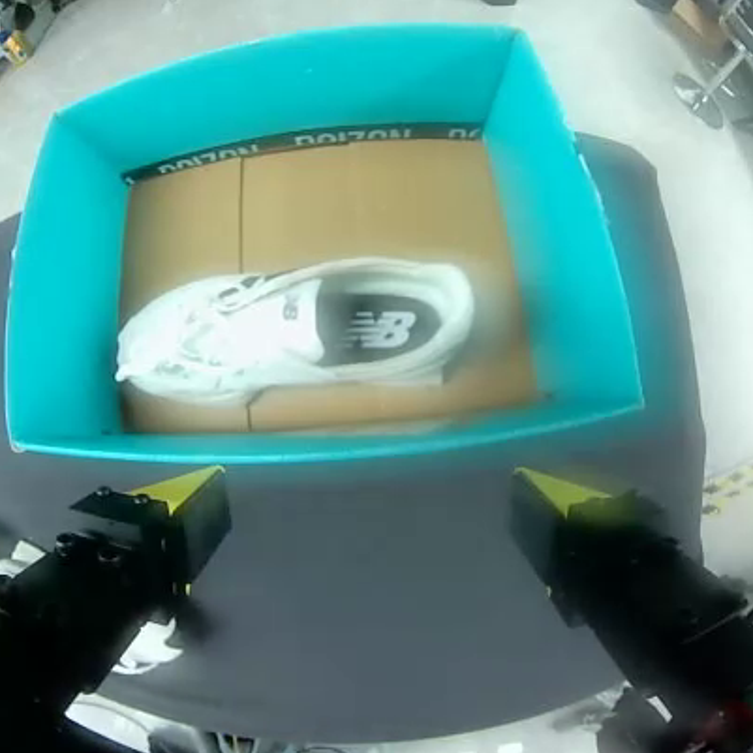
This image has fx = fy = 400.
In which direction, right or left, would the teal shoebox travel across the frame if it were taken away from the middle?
Left
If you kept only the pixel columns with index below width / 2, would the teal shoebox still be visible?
Yes
